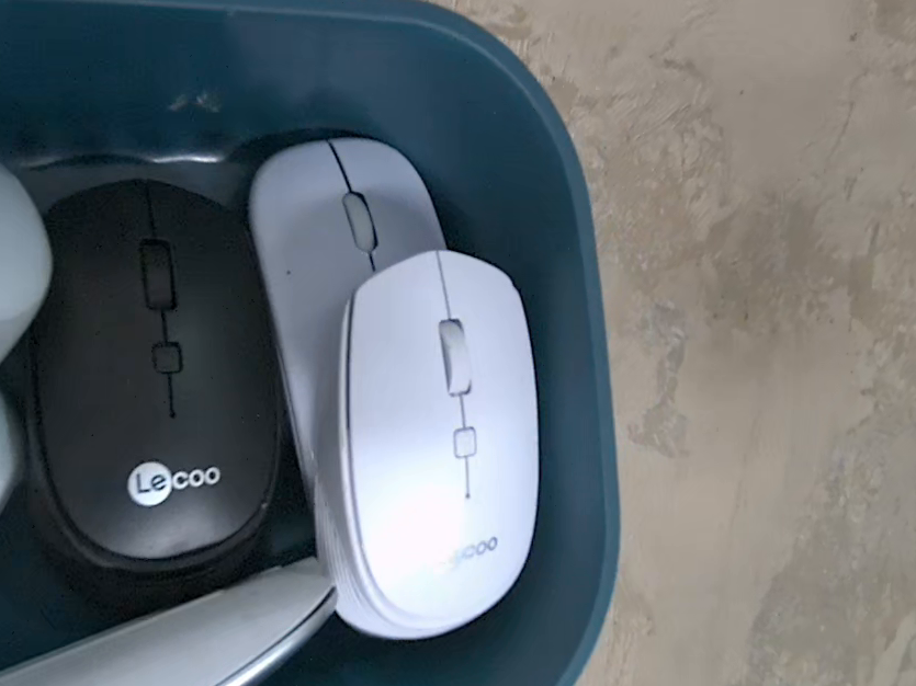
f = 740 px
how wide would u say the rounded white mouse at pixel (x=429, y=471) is Approx. 5.6 cm.
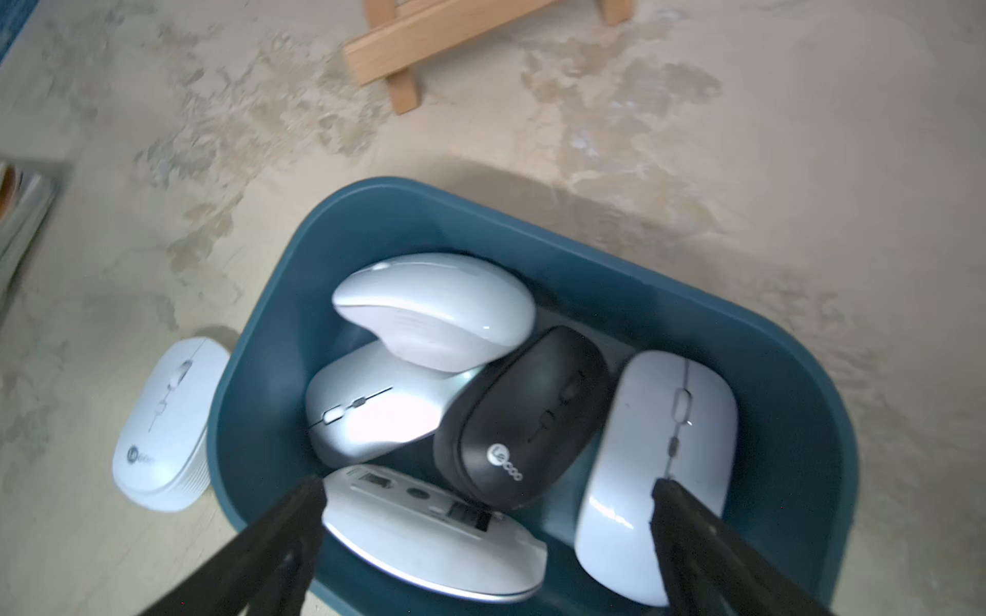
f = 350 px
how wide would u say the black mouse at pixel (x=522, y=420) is Approx. 6.0 cm.
